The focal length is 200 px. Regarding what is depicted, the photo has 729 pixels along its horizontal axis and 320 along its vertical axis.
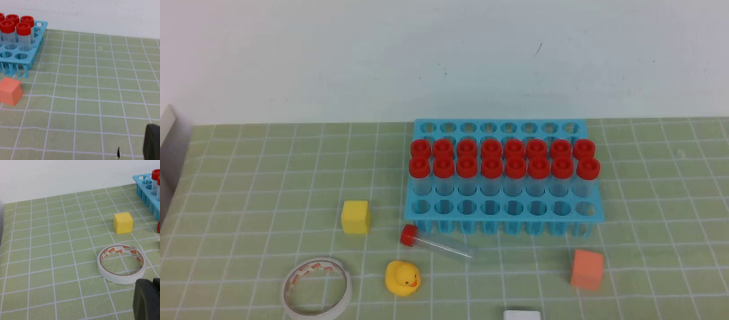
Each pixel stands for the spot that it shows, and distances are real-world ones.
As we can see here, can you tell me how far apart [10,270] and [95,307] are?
8.60 inches

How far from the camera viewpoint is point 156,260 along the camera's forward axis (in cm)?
45.2

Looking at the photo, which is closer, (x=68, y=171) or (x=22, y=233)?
(x=22, y=233)

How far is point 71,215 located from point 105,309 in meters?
0.336

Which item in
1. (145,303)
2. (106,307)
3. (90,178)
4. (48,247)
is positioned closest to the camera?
(145,303)

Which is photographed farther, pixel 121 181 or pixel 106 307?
pixel 121 181

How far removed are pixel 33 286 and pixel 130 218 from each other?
0.290 metres

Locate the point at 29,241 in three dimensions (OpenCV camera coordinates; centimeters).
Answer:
(-13.6, 0.4, 54.4)

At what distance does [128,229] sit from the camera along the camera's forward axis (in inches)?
20.85

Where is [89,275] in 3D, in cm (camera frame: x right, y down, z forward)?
(2.0, 7.6, 43.3)

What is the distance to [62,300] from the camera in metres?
0.388

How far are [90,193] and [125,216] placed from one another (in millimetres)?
242

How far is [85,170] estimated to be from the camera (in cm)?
69.6

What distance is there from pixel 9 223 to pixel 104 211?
0.976ft

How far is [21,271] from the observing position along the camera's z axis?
0.459m

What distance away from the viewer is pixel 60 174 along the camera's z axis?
694mm

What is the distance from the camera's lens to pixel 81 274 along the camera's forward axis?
1.434 feet

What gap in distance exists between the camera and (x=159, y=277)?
0.416 m

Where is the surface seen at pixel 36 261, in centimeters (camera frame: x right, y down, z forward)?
(-10.5, 5.1, 48.0)

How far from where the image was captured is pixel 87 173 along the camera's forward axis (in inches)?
27.77

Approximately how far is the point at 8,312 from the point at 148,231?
38.3cm

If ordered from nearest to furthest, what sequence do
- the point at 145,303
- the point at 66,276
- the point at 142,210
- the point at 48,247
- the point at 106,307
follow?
the point at 145,303
the point at 106,307
the point at 66,276
the point at 48,247
the point at 142,210

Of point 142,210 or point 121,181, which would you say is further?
point 121,181
